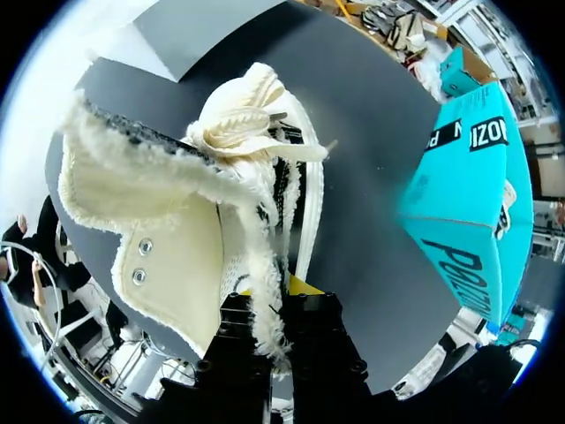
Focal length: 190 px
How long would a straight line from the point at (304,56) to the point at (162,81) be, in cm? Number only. 21.9
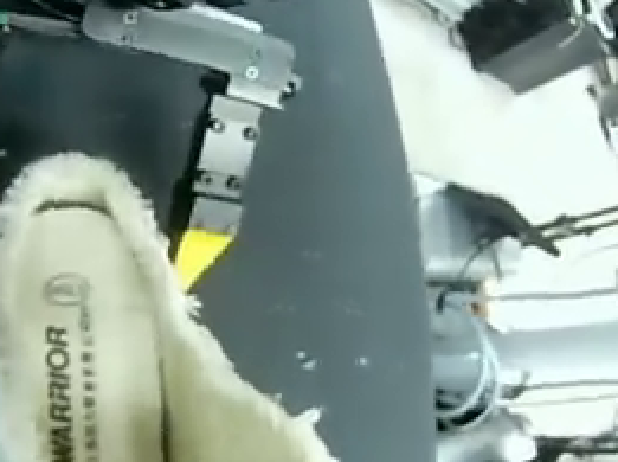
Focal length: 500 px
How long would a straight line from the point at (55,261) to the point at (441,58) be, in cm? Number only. 201.2
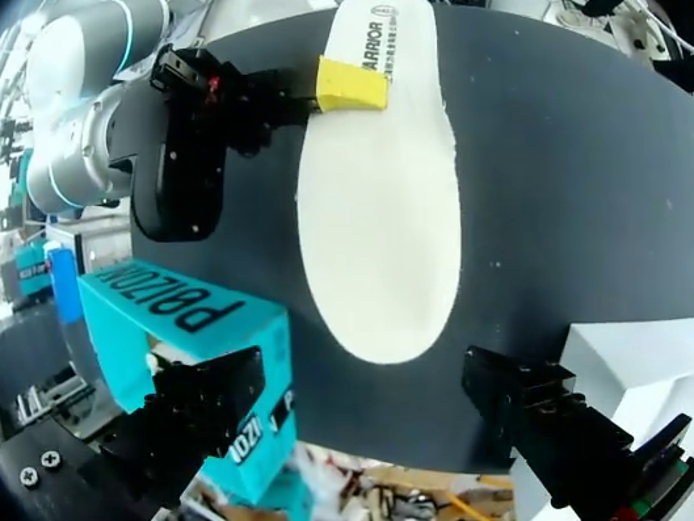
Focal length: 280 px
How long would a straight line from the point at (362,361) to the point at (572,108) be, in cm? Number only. 41.1
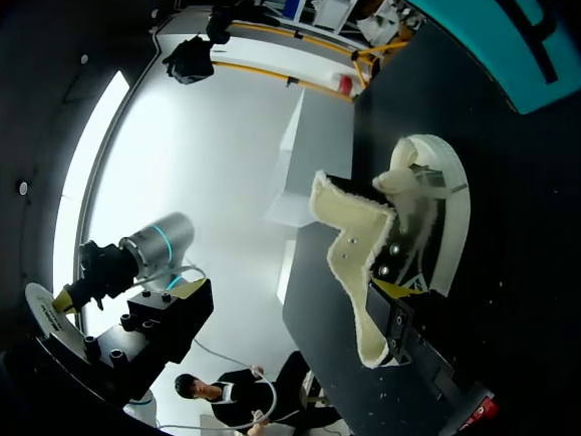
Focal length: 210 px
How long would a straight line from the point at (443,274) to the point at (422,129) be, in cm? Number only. 19.8
